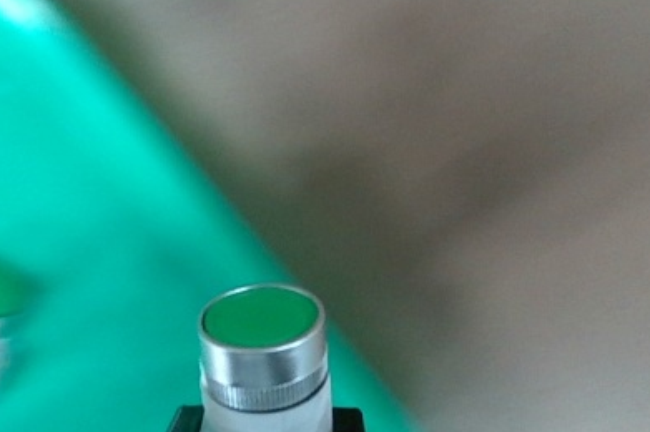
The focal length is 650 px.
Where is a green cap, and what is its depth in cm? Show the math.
Position in the image: (261, 318)
Edge pixels: (203, 317), (316, 317)
Size in pixels = 316 − 203 = 113 px
Real size ≈ 2.4 cm
Depth = focal length × real size / size in pixels = 650 × 2.4 / 113 = 13.8 cm
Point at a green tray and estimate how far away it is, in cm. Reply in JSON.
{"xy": [22, 178], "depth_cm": 20.2}
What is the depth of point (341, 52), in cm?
19.1
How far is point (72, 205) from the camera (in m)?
0.21
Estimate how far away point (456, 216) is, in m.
0.22
